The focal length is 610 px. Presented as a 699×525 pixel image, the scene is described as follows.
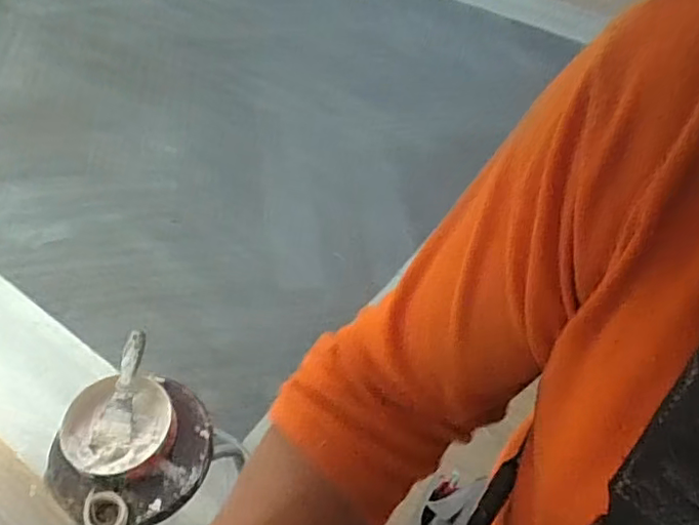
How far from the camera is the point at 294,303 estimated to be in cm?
183.9

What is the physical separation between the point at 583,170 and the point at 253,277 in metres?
1.718

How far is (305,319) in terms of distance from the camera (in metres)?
1.798

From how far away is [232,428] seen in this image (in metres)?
1.512

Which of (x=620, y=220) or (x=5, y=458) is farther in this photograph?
(x=5, y=458)

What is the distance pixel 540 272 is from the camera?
253 millimetres

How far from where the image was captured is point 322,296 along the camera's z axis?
189.1 cm

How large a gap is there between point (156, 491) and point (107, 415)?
0.486 ft

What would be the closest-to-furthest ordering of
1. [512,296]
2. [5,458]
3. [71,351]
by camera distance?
[512,296], [5,458], [71,351]

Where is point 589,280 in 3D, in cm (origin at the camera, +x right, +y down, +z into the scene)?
(9.1, 0.7, 22.9)

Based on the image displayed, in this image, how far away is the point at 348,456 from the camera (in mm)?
350

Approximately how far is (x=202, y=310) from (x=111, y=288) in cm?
28.3

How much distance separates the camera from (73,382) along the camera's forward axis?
157.2 centimetres

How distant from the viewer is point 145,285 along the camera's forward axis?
5.815 ft

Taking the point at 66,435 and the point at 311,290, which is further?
the point at 311,290

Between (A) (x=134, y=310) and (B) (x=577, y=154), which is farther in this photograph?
(A) (x=134, y=310)

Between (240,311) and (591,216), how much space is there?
1.617m

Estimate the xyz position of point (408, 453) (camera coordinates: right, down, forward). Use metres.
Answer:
(0.036, 0.115, 0.366)

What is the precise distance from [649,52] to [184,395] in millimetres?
1003

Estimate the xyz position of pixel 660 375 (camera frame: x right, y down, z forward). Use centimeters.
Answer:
(11.1, 4.0, 21.6)

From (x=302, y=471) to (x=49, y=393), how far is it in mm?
1440

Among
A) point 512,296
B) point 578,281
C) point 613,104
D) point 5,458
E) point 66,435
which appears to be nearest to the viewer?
point 613,104

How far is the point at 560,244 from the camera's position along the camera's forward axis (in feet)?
0.786
